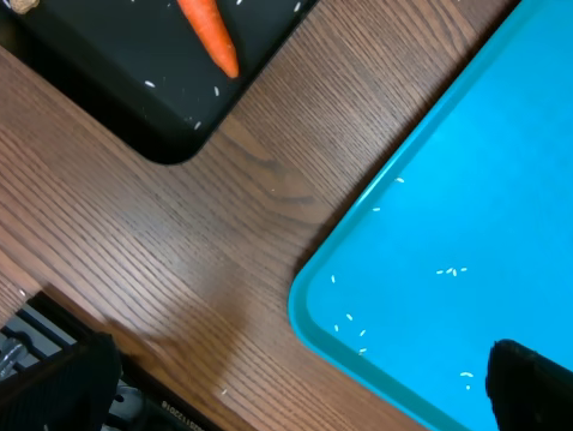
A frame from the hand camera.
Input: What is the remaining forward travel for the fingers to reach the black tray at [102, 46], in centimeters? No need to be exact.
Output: Roughly 21 cm ahead of the tips.
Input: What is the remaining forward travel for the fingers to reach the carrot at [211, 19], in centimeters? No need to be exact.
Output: Roughly 20 cm ahead of the tips.
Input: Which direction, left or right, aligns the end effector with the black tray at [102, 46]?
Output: That's left.
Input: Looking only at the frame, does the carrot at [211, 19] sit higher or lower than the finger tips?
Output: In the frame, the carrot at [211, 19] appears higher than the finger tips.
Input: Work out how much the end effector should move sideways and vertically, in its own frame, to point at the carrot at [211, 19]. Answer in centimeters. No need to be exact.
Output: The sideways and vertical offset from the gripper's axis to the carrot at [211, 19] is 6 cm to the left and 8 cm up.
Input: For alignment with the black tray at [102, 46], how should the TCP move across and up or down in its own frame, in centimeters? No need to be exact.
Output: The gripper should go 14 cm to the left and 6 cm up.
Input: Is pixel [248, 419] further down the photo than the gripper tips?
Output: Yes.
